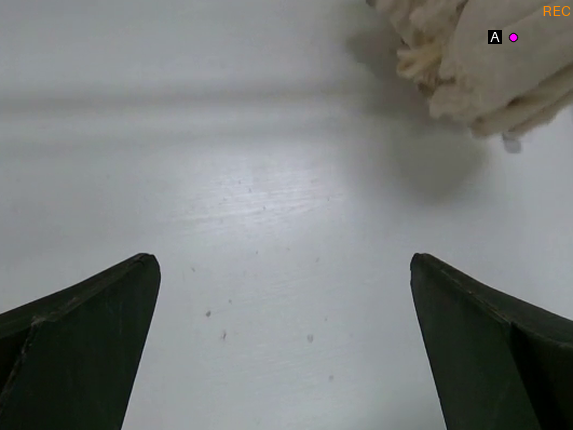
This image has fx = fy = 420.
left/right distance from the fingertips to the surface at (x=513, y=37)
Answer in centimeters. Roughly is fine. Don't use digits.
eighteen centimetres right
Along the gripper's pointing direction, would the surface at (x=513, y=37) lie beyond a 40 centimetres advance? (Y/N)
N
